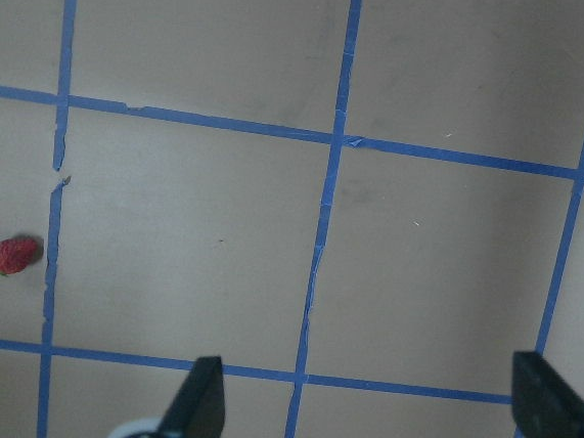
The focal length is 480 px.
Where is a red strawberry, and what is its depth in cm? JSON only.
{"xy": [16, 251], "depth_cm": 41.6}
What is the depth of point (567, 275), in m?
0.471
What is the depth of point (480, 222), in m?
0.457
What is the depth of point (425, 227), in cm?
45.4
